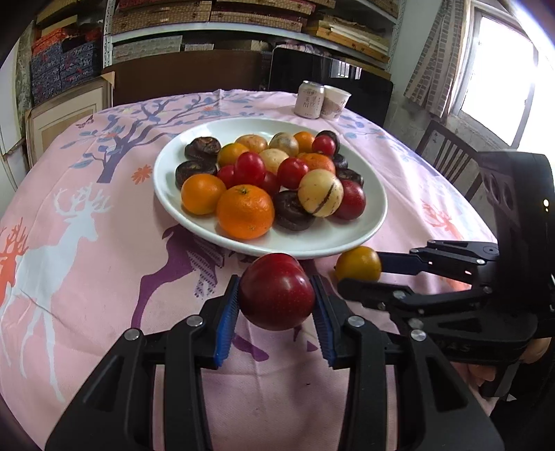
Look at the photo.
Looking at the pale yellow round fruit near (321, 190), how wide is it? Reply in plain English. Close to 0.038 m.
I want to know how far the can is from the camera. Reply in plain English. Somewhere near 0.438 m.
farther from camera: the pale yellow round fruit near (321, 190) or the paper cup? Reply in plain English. The paper cup, it's more distant.
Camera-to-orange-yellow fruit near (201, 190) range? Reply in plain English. 0.163 m, roughly.
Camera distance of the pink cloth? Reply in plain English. Estimated at 0.135 m.
